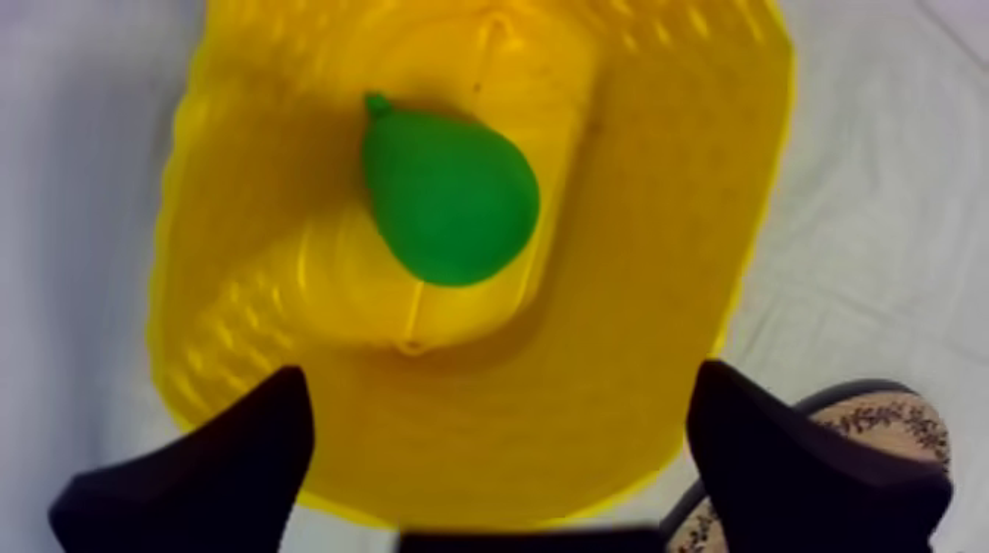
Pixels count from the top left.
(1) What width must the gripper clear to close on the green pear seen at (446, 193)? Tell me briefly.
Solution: Approximately 7.2cm.
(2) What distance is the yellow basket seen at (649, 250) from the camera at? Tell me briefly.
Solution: Roughly 22.9cm from the viewpoint.
